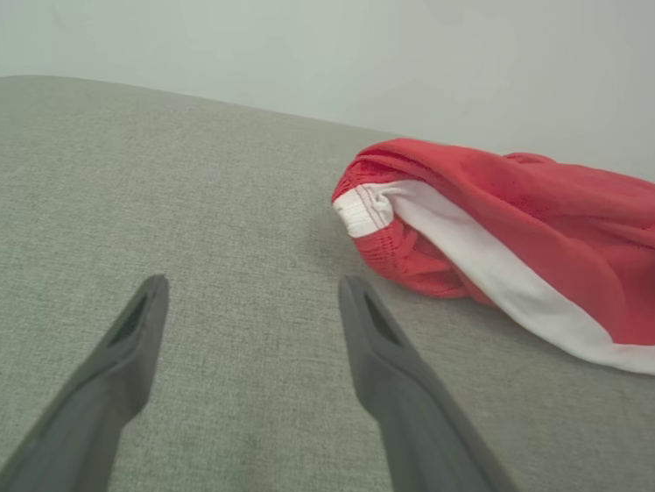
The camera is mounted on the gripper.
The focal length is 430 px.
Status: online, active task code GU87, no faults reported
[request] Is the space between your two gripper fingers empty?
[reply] Yes, there is nothing between the fingers.
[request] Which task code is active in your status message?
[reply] The active task code is GU87.
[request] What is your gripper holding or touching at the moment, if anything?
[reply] The gripper doesn't appear to be holding or touching anything.
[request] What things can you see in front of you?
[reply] Red and white fabric, a grey surface, a pale wall, gripper fingers
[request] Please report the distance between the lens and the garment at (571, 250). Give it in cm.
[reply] Approximately 22.8 centimetres
